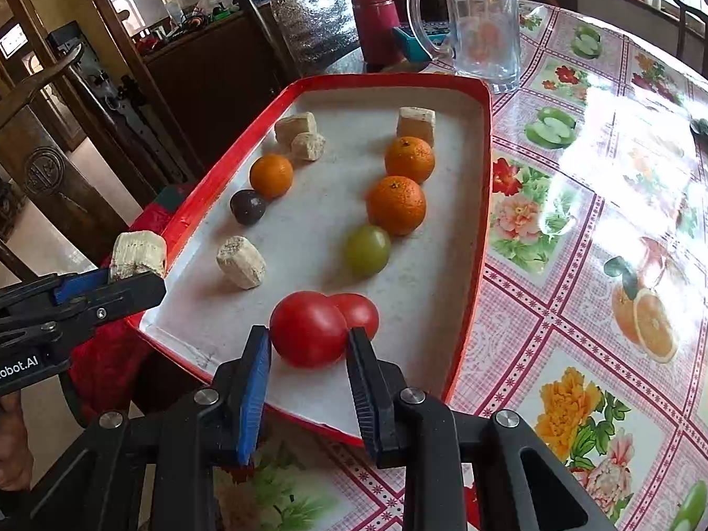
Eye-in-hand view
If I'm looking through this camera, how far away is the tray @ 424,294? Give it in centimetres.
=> 16.3 centimetres
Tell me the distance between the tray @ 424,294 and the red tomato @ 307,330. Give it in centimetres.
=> 8.2 centimetres
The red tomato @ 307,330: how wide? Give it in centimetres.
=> 2.9 centimetres
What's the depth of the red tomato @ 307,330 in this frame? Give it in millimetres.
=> 110 millimetres
